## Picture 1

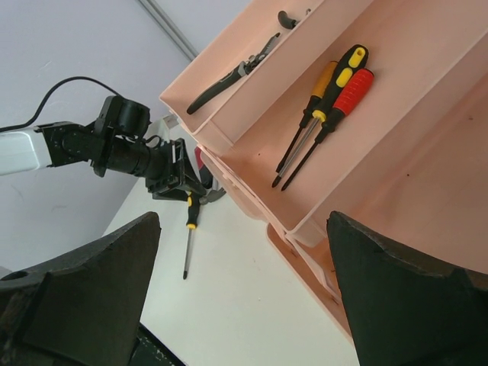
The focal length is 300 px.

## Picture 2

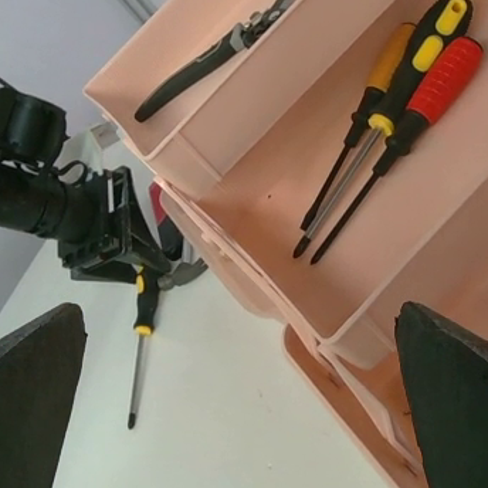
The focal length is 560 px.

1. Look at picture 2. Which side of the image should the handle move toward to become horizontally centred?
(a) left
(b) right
a
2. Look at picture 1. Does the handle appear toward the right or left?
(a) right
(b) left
a
